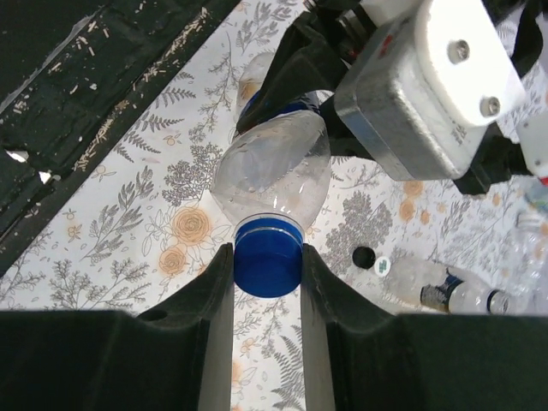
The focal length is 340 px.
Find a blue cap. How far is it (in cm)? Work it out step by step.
Pixel: (269, 241)
Endpoints: (266, 297), (269, 217)
Size in pixels = √((269 − 266)² + (297 − 217)²) = 80 px
Real size ≈ 3.4 cm
Distance = focal length × real size ÷ size in pixels = 340 × 3.4 ÷ 80 = 14.4 cm
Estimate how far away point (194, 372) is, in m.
0.063
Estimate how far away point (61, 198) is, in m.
0.317
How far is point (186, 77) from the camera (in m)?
0.355
